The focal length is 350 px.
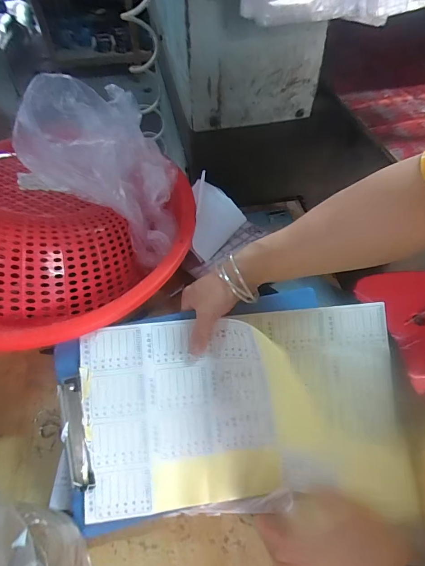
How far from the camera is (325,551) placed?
0.332 m

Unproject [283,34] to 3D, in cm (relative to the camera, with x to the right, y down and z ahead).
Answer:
(9.2, -32.4, 44.9)

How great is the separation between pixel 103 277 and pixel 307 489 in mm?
338

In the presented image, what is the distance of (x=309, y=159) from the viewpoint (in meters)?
0.641

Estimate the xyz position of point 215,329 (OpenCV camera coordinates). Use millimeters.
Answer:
(3, 53, 394)

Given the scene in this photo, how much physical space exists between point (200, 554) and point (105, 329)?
262mm

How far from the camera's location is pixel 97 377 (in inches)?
15.11

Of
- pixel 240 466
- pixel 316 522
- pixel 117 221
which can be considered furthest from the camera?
pixel 117 221

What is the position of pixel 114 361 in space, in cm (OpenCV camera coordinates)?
(-11.0, 8.8, 38.8)

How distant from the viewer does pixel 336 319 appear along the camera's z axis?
40.2 centimetres

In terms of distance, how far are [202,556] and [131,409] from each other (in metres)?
0.172

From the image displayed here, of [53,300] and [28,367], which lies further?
[28,367]

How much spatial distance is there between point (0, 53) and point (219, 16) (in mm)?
2471

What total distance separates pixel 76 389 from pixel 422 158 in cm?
40.1

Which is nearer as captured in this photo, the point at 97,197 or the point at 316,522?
the point at 316,522

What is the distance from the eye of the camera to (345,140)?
0.622 meters

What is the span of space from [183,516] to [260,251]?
30.9 cm

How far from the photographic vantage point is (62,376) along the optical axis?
15.14 inches

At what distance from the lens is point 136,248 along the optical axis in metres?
0.463

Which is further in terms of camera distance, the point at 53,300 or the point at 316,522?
the point at 53,300

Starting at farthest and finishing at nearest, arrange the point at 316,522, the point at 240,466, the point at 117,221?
1. the point at 117,221
2. the point at 240,466
3. the point at 316,522

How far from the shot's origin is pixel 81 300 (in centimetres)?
42.1

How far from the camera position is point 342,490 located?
35.5 cm
